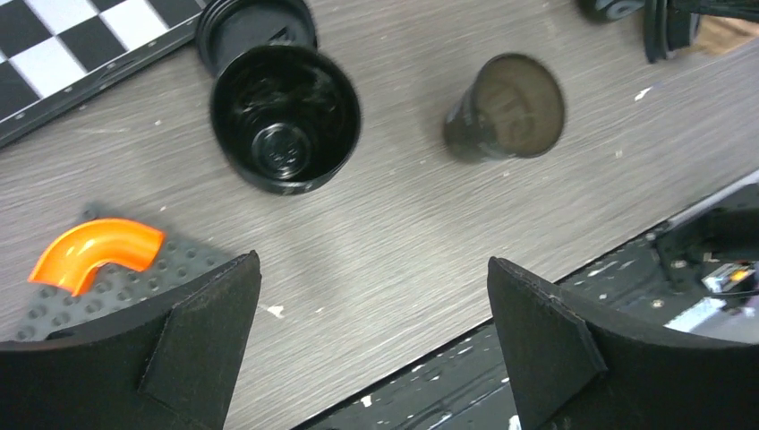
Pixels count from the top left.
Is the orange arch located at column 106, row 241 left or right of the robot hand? My answer: left.
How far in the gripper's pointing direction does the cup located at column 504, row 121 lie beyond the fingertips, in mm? 193 mm in the pointing direction.
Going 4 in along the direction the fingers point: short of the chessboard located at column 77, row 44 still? yes
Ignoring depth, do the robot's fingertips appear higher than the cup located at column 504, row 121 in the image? No.
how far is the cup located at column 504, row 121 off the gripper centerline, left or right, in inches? Estimate: 4.3 in right.
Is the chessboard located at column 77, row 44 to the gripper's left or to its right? Confirmed: left.
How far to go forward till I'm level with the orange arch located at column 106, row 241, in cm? 8.6 cm forward.
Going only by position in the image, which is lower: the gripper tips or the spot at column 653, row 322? In the image, the spot at column 653, row 322 appears lower than the gripper tips.
